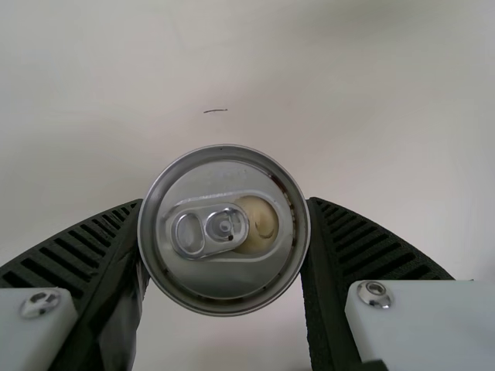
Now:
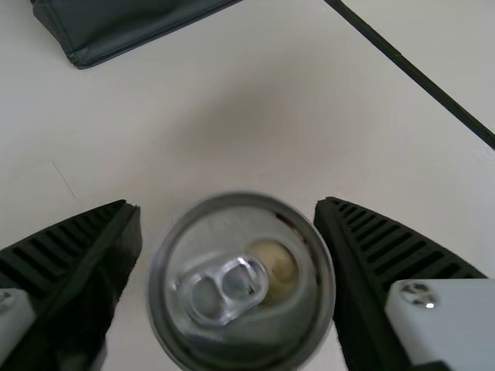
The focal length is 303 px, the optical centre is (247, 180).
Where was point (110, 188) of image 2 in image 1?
[266, 38]
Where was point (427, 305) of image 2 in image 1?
on the gripper
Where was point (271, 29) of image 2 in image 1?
out of view
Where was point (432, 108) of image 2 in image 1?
out of view
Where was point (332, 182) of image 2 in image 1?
[423, 91]
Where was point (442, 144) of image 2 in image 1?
out of view
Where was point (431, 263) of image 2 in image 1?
on the gripper
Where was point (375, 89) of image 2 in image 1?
[478, 36]
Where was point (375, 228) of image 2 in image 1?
on the gripper
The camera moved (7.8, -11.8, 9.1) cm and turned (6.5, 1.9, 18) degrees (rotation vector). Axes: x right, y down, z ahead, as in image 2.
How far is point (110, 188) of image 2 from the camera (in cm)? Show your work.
In image 1: (266, 38)
Lens distortion: small
Without the rotation = (266, 38) rotated by (-6.5, -1.9, -18) degrees = (218, 80)
Parallax in x = 218 - 110 = 108 px
Pixels from centre = 218 - 247 = -29 px
Depth = (focal length × move right - pixels from centre × move ahead) / parallax = (303 × 7.8 - (-29) × 9.1) / 108 = (2363.4 - (-263.9)) / 108 = 2627.3 / 108 = 24.3 cm
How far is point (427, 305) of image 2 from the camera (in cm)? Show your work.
In image 1: it moves with the camera, so can't triangulate
Depth by eye ≈ 6.3 cm
